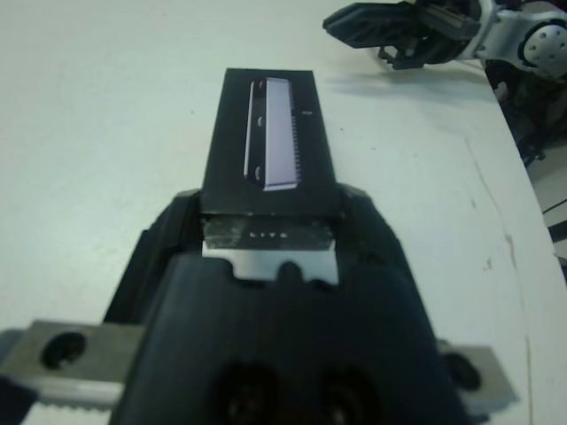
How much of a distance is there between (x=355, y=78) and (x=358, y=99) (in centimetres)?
3.5

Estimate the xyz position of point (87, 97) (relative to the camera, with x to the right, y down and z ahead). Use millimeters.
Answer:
(-162, -104, 233)

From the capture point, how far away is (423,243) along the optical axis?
178 mm

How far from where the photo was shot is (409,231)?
0.598ft

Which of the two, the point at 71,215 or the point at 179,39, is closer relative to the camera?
the point at 71,215

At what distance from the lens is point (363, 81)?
0.269 m

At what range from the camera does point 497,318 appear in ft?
0.510

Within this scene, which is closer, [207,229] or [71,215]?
[207,229]

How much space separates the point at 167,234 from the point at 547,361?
219 millimetres

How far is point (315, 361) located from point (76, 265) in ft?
0.548

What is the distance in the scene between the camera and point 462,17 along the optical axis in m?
0.202

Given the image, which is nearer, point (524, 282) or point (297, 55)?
point (524, 282)

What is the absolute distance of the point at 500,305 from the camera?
160 mm

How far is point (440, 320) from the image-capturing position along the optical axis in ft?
0.501

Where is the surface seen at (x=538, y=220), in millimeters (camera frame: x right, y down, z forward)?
(206, 5, 194)

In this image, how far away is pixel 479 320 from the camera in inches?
6.06

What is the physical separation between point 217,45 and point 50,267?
267 millimetres
